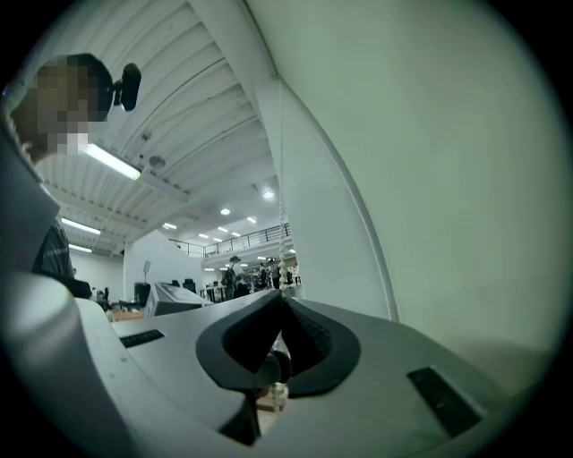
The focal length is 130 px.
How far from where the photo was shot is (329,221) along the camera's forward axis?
1.114 ft

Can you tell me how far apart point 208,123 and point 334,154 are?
1439 millimetres

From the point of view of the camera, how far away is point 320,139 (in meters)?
0.41

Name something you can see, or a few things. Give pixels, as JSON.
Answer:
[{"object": "chain", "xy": [282, 229]}]

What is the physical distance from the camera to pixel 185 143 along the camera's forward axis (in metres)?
1.19

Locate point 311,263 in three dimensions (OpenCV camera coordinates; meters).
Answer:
(0.069, 0.087, 0.327)

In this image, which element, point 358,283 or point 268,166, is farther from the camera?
point 268,166

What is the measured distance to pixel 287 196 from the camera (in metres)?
0.39

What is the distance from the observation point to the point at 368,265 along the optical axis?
0.29m

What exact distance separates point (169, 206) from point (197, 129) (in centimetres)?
170.3

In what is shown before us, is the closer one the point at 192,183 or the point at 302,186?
the point at 302,186

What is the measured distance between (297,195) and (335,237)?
160mm

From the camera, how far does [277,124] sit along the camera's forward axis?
498 mm

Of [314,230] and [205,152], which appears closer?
[314,230]

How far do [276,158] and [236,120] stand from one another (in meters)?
1.21

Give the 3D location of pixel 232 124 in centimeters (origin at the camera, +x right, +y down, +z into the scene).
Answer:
(-54.0, -110.3, 117.3)

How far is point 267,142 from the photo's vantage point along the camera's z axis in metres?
1.50

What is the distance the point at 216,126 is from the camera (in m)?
1.13
